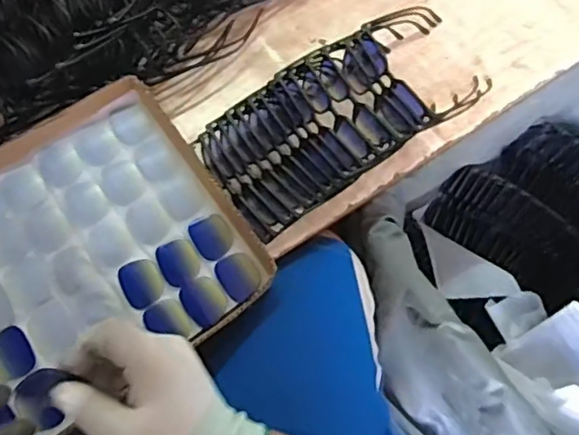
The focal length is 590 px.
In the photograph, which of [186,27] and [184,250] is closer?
[184,250]

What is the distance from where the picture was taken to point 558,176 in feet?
3.553

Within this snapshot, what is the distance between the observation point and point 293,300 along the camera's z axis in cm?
63.8

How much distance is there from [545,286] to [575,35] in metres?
0.394

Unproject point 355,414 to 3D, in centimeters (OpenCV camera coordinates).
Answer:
(5.9, 18.3, 56.6)

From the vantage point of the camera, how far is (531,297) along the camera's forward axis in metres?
0.909

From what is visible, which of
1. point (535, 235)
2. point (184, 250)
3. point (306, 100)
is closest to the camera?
point (184, 250)

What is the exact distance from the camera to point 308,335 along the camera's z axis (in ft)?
2.018

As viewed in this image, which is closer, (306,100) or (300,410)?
(300,410)

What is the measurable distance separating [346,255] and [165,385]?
35.3 cm

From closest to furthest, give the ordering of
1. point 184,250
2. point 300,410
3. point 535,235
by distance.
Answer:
point 300,410 < point 184,250 < point 535,235

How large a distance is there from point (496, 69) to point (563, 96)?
33.6 cm

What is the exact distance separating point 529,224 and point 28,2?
0.822 m

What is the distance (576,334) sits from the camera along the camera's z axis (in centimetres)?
85.3

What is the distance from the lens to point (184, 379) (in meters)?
0.372

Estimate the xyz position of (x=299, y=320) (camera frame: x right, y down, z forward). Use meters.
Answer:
(0.009, 0.107, 0.624)

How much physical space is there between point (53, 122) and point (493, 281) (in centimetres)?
67.0

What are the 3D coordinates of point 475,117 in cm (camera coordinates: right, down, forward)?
(22.7, -12.5, 75.0)

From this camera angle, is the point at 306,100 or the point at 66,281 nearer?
the point at 66,281

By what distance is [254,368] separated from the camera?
1.923 feet

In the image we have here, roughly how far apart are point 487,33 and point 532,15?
7.3cm

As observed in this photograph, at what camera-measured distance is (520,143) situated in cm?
109.7

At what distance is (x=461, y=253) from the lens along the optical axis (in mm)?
937
